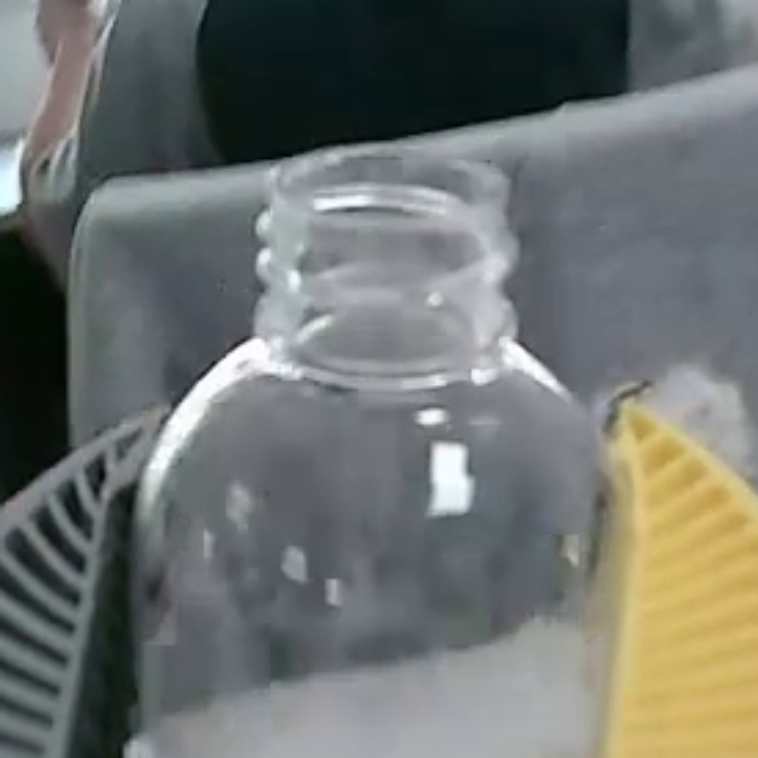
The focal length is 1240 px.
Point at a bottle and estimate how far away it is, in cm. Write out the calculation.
Position in the image: (373, 492)
Endpoints: (139, 505), (599, 512)
Apparent size = sqrt((599 - 139)^2 + (512 - 505)^2) = 460 px
Real size: about 3.8 cm
Distance from the camera = focal length * real size / apparent size = 1240 * 3.8 / 460 = 10.2 cm
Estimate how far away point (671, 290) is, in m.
0.506
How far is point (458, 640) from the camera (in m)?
0.094
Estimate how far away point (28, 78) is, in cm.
231.2
